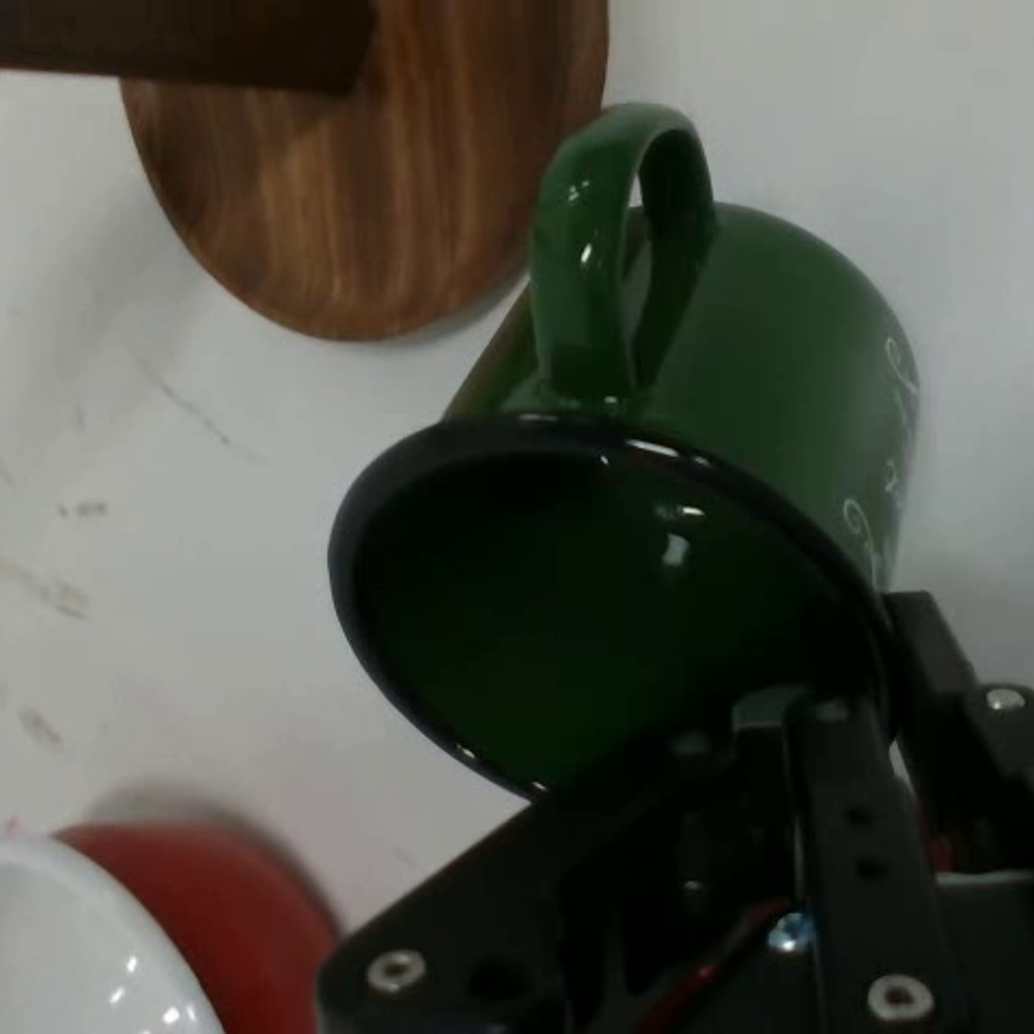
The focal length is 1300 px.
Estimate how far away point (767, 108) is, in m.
0.27
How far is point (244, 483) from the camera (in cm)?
37.9
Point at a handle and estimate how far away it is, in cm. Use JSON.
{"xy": [587, 371], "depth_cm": 16.2}
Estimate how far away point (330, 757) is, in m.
0.39
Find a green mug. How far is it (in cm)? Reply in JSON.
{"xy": [653, 431], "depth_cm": 16.0}
